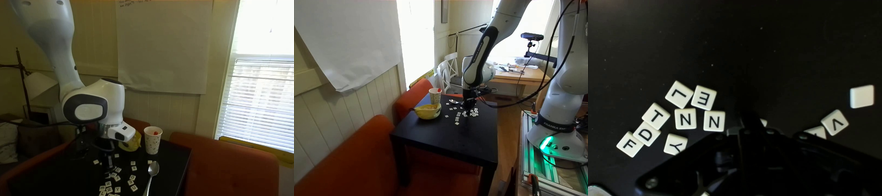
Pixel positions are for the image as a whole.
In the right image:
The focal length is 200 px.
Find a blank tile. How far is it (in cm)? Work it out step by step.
Pixel: (862, 96)
Edges: (849, 98), (874, 94)
Size in pixels = √((874 - 849)² + (98 - 94)²) = 25 px
Actual size ≈ 2.1 cm
Distance = focal length · actual size / size in pixels = 200 · 2.1 / 25 = 16.8 cm
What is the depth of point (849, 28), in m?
0.163
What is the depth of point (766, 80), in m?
0.172
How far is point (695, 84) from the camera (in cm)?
17.2
